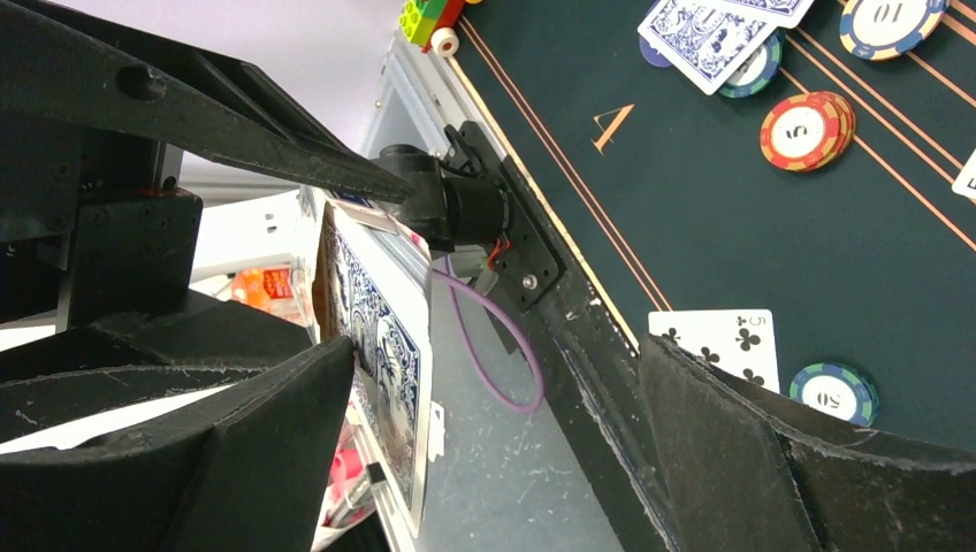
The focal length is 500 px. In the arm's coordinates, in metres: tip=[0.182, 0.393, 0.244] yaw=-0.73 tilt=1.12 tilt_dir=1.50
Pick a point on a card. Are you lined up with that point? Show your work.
Card: at (726, 336)
Where the gripper would land, going straight down: (490, 371)
Offset right in the image ≈ -0.045 m (measured parallel to the ground, though from here the point appears right of the landing spot)
Offset up in the image ≈ -0.013 m (measured parallel to the ground, though from here the point appears above the landing spot)
Image right, in the arm's axes = (cos(yaw), sin(yaw)) = (cos(-0.73), sin(-0.73)) = (0.745, -0.667)
Image up, in the arm's axes = (-sin(yaw), cos(yaw)) = (0.667, 0.745)
Move = offset right × image right + offset up × image up = -0.045 × (0.745, -0.667) + (-0.013) × (0.667, 0.745) = (-0.042, 0.020) m
New position = tip + move = (0.182, 0.393) + (-0.042, 0.020) = (0.140, 0.413) m
Length of the move = √((-0.042)² + 0.020²) = 0.047 m
Lined up (within 0.02 m)? 0.047 ≥ 0.02, so no
